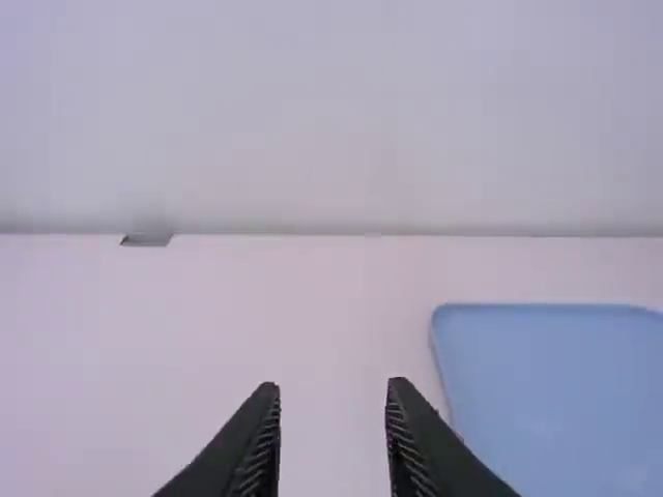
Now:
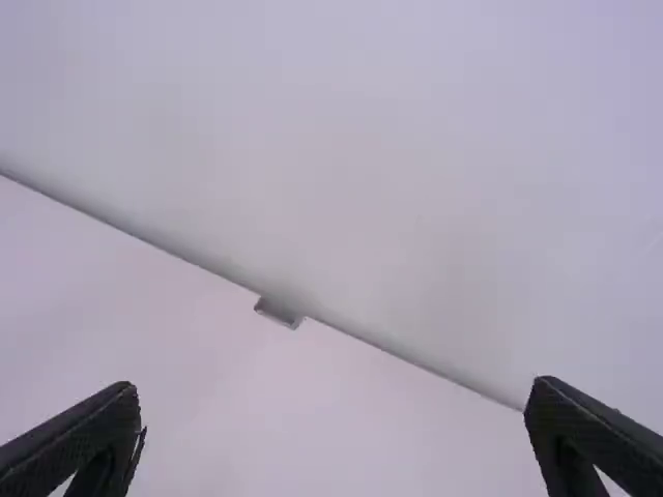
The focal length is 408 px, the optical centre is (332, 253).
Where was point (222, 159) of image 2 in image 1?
[26, 109]
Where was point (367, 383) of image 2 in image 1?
[244, 258]
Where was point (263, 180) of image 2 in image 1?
[74, 113]
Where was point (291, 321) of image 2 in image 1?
[161, 240]
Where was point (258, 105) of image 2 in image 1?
[28, 35]
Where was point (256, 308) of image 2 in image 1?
[122, 242]
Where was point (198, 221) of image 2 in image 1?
[37, 186]
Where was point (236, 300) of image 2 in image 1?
[102, 242]
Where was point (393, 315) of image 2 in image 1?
[249, 197]
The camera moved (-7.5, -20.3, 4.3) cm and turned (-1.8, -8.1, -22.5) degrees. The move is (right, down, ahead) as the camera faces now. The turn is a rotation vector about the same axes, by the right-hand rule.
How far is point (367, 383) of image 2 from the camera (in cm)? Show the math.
Match in image 1: (244, 258)
Lens distortion: small
With the camera's turn undone = (244, 258) rotated by (1.8, 8.1, 22.5) degrees = (309, 223)
Disparity in y = 223 - 383 = -160 px
Pixels from centre = 223 - 253 = -30 px
Depth = (focal length · move down - pixels from centre · move ahead) / disparity = (408 · (-20.3) - (-30) · 4.3) / (-160) = (-8282.4 - (-129)) / (-160) = -8153.4 / (-160) = 51.0 cm
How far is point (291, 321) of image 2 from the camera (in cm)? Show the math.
Match in image 1: (161, 240)
Lens distortion: small
With the camera's turn undone = (161, 240) rotated by (1.8, 8.1, 22.5) degrees = (243, 177)
Disparity in y = 177 - 321 = -144 px
Pixels from centre = 177 - 253 = -76 px
Depth = (focal length · move down - pixels from centre · move ahead) / disparity = (408 · (-20.3) - (-76) · 4.3) / (-144) = (-8282.4 - (-326.8)) / (-144) = -7955.6 / (-144) = 55.2 cm
